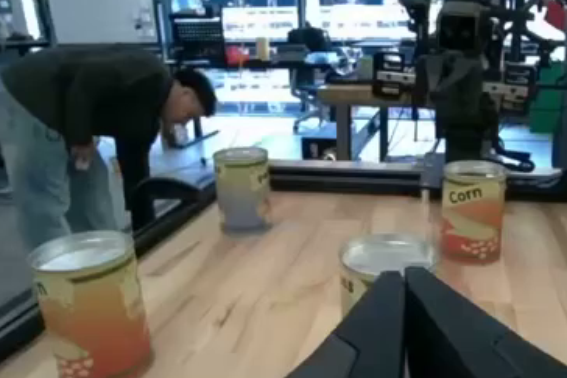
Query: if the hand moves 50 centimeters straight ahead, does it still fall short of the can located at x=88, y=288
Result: Nope.
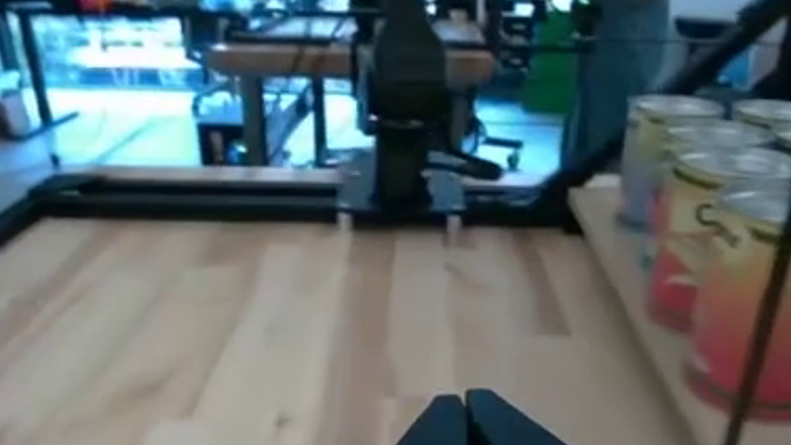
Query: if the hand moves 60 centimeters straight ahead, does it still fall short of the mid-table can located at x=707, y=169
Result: Nope.
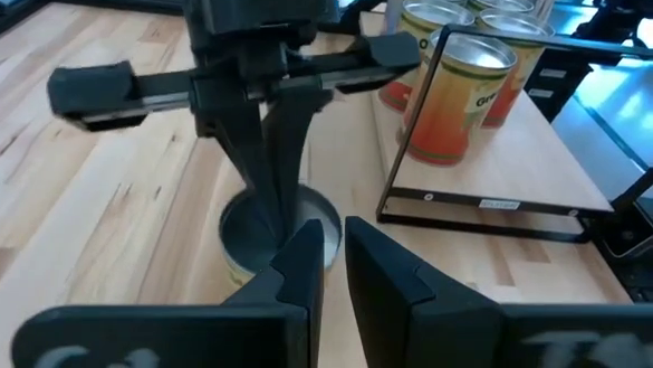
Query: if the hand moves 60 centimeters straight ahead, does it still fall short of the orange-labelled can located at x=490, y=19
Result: Nope.
